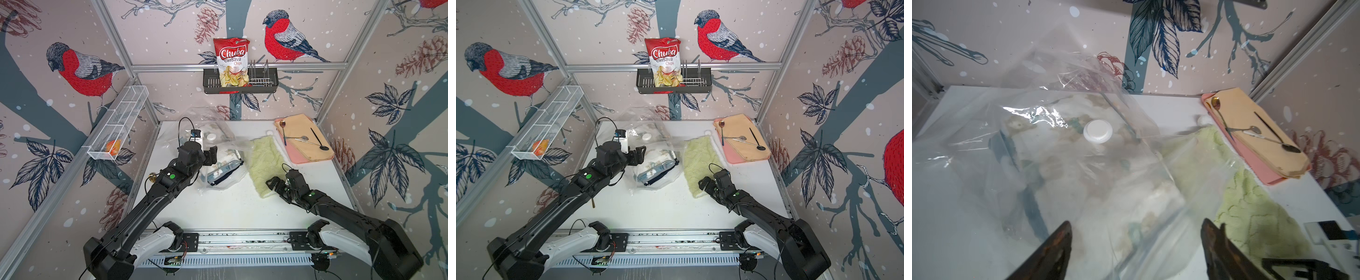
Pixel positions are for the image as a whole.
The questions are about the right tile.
- Give your best guess for how wide the round white valve cap at (x=1098, y=131) is.
- To grasp the round white valve cap at (x=1098, y=131), the gripper must open about 6.0 cm.
- Checking: how far is the bag at (x=1081, y=174) from my camera right now?
- The distance from the camera to the bag at (x=1081, y=174) is 26.4 cm.
